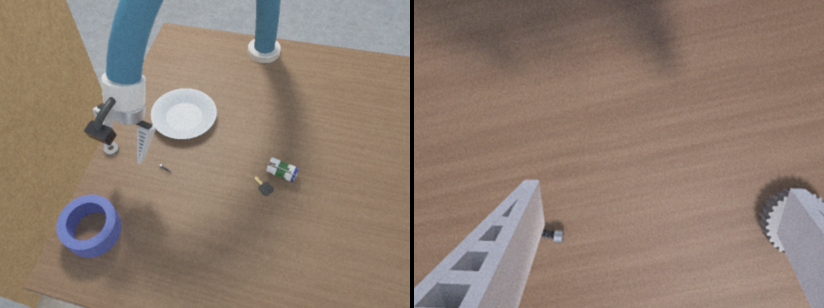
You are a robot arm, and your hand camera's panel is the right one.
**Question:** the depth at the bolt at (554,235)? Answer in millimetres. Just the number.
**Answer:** 188

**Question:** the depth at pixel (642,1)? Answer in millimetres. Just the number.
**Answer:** 174

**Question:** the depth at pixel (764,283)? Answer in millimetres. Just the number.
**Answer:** 196

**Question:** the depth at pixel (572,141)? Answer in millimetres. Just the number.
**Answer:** 187

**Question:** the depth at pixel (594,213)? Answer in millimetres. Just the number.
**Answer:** 193

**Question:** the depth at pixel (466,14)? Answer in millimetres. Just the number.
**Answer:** 178

